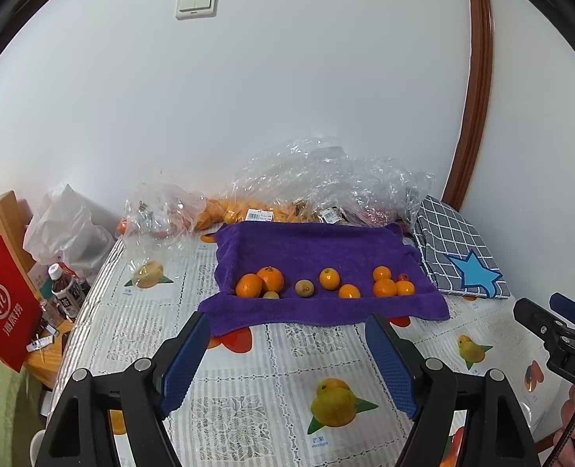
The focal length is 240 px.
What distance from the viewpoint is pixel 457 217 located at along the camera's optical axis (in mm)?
561

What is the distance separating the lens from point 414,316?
0.332 m

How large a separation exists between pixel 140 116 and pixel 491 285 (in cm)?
88.1

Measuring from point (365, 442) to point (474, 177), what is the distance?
0.800 m

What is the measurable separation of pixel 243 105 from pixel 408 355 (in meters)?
0.559

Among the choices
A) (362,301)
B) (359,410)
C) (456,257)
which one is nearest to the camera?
(359,410)

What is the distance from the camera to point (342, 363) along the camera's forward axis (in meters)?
0.264

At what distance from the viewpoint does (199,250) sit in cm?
44.0

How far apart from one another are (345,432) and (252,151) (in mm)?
565

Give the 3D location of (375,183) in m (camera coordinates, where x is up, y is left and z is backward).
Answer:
(0.119, -0.203, -0.531)

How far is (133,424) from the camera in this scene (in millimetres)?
40

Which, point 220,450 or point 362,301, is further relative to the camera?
point 362,301

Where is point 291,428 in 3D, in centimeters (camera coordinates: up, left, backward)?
(-19.7, -0.4, -18.7)

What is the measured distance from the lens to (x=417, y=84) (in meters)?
0.511

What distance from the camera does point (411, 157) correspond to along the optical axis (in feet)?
2.067

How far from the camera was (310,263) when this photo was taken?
1.414 ft

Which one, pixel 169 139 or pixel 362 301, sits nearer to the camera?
pixel 362 301
